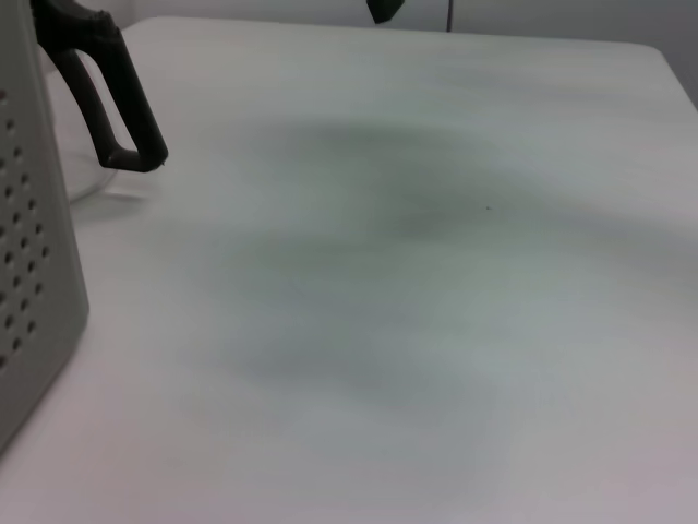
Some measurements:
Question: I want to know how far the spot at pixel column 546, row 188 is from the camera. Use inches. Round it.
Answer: 17 in

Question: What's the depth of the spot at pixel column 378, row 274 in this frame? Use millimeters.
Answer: 344 mm

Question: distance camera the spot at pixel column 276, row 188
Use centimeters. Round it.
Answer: 43 cm

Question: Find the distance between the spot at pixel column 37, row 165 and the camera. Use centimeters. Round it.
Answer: 24 cm

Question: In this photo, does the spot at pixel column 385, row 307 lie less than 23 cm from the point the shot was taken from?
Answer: No

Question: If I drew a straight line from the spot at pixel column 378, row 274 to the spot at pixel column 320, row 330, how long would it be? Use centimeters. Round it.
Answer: 5 cm

